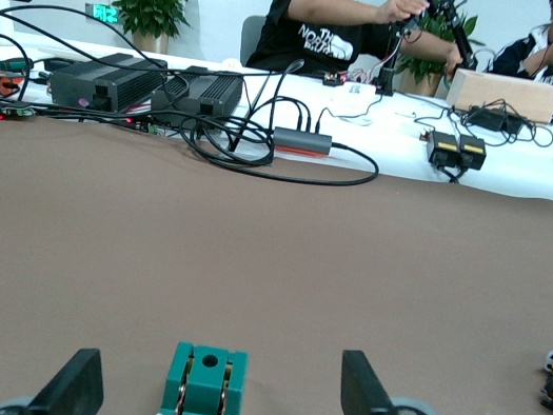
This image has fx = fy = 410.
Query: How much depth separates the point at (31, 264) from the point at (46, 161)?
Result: Approx. 16.7 cm.
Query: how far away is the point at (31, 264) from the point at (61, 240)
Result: Approx. 4.0 cm.
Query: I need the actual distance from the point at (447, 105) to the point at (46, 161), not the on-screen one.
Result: Approx. 103.1 cm.
